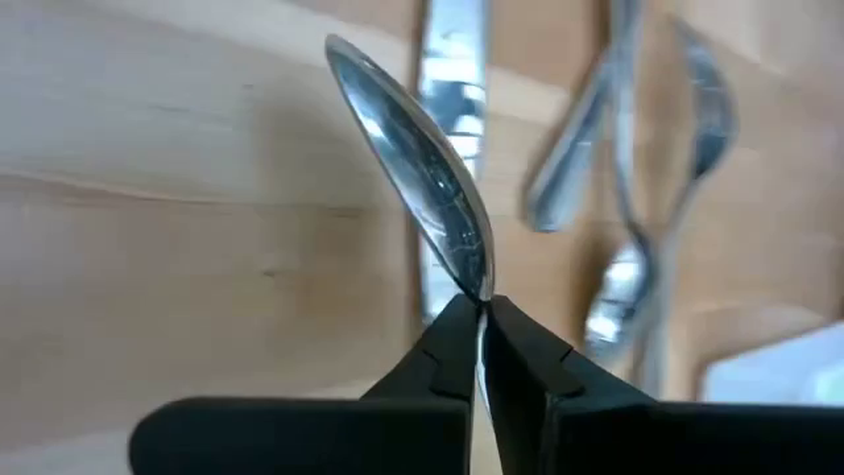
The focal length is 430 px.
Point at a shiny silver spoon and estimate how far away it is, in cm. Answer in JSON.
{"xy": [420, 160], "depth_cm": 9.0}
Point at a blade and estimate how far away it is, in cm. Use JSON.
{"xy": [452, 61], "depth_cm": 12.0}
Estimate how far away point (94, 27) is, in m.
0.078
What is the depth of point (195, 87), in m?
0.088
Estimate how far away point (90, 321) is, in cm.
8.2
